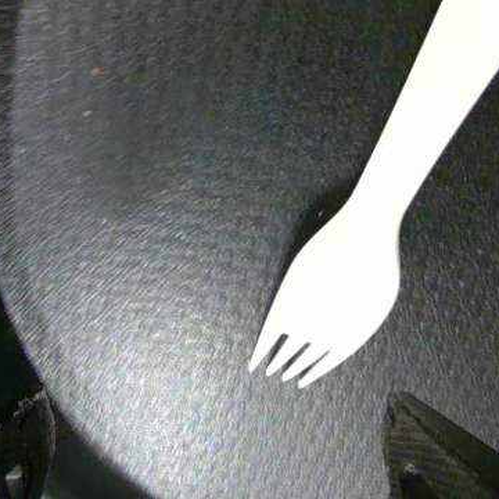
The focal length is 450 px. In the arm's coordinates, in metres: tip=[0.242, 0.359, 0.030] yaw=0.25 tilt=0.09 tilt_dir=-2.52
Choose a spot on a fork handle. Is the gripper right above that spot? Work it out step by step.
Fork handle: pixel (478, 27)
Spot straight below the gripper: (221, 318)
Gap right in the picture ≈ 0.050 m
Gap up in the picture ≈ 0.074 m
Picture right, in the arm's axes = (cos(yaw), sin(yaw)) = (cos(0.25), sin(0.25)) = (0.969, 0.247)
Picture up, in the arm's axes = (-sin(yaw), cos(yaw)) = (-0.247, 0.969)
Move = gap right * picture right + gap up * picture up = 0.050 * (0.969, 0.247) + 0.074 * (-0.247, 0.969) = (0.030, 0.084) m
Target = tip + move = (0.242, 0.359) + (0.030, 0.084) = (0.272, 0.443) m
Distance to move = sqrt(0.030^2 + 0.084^2) = 0.089 m
Lined up (within 0.02 m)? 0.089 >= 0.02, so no
